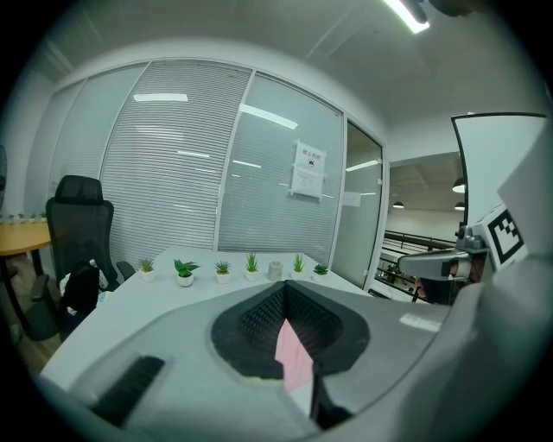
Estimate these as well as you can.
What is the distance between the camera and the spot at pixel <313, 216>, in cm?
Approximately 118.9 cm.
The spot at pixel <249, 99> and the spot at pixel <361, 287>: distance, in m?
Estimated: 2.803 m.
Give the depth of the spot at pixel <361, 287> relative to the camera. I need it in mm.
That's 1768 mm.
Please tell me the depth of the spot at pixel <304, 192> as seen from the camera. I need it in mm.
Roughly 1116 mm.
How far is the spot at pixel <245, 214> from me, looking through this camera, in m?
It's 0.959 m away.
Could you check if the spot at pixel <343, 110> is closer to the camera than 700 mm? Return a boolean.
False
